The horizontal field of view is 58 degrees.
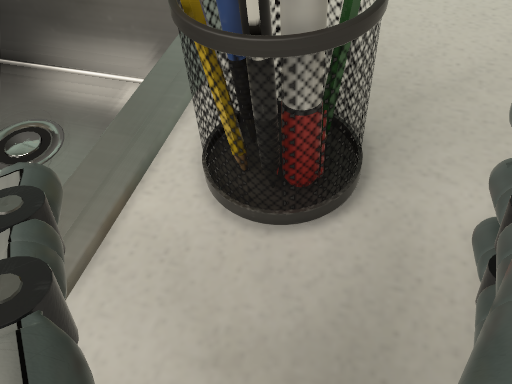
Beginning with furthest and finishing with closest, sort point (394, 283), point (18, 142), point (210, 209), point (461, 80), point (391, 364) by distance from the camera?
1. point (18, 142)
2. point (461, 80)
3. point (210, 209)
4. point (394, 283)
5. point (391, 364)

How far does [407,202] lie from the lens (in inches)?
8.79

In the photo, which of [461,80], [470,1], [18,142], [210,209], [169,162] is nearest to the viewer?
[210,209]

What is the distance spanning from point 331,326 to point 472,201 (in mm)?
96

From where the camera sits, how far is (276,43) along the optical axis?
0.477 ft

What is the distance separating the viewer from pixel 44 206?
4.15 inches

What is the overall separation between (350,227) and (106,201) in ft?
0.393

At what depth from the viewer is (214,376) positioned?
0.572 feet

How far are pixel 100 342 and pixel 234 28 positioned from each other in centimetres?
14.3

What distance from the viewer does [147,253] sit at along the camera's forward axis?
21.3 cm

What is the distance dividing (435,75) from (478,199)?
101 millimetres

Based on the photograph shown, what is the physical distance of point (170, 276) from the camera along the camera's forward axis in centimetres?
20.4

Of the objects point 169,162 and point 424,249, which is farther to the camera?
point 169,162

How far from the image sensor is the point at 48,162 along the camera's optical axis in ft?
1.656

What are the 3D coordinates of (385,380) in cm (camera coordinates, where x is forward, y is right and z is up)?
(17.0, 4.8, -6.9)

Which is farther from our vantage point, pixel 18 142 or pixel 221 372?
pixel 18 142

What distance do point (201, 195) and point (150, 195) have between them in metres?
0.026

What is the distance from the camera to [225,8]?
19.5 centimetres

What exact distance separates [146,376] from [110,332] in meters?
0.025

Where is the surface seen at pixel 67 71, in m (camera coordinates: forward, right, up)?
(0.618, -0.252, 0.161)

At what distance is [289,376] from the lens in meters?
0.173

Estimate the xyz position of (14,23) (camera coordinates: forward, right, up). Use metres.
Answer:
(0.593, -0.310, 0.216)
